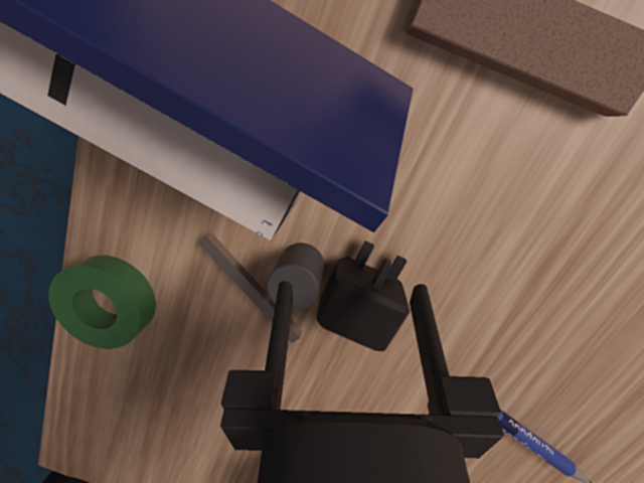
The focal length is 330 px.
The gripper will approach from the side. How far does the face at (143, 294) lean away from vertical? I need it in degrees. 0
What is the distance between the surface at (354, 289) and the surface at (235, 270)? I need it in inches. 3.3
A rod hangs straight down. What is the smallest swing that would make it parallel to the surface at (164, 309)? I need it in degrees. 90
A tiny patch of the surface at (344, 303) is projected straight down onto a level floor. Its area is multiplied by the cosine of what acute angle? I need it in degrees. 1
